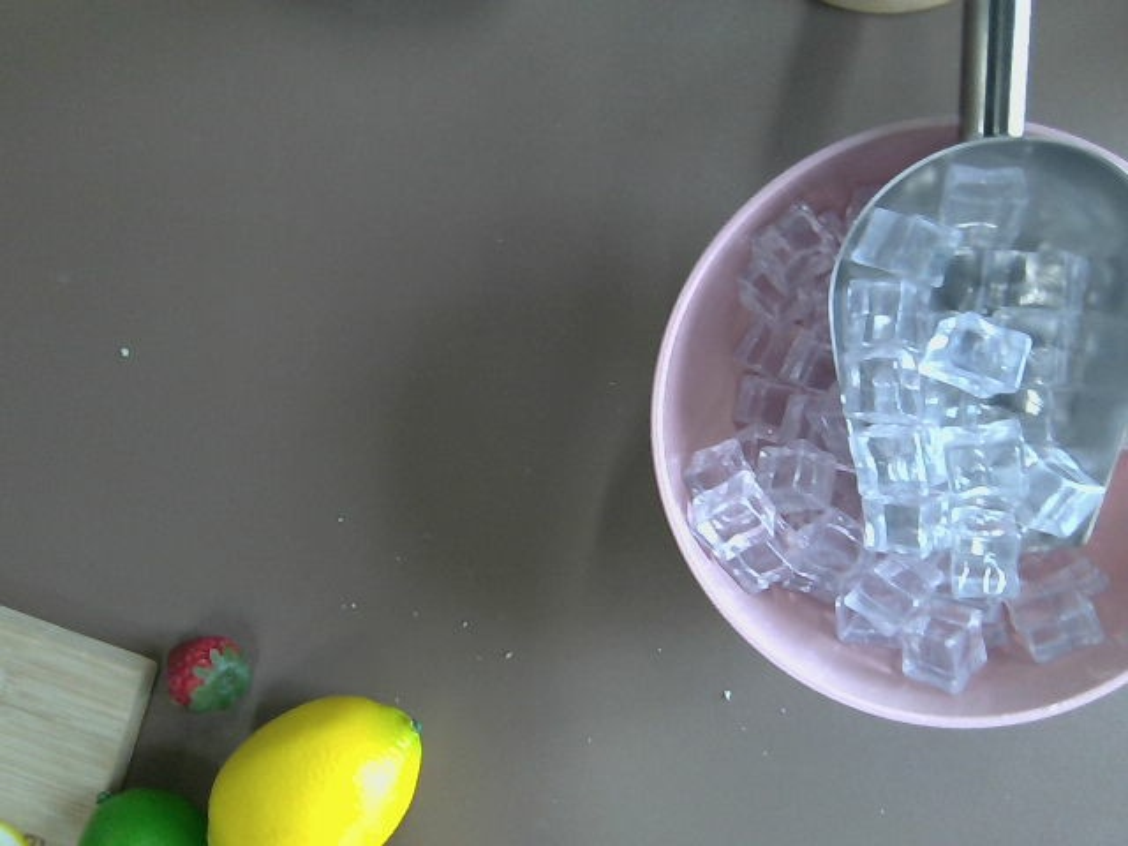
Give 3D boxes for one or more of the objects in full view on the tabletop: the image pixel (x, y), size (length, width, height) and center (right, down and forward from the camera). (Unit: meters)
red strawberry: [205, 674]; [0.032, 0.027, 0.030]; [-0.153, 0.108, 0.360] m

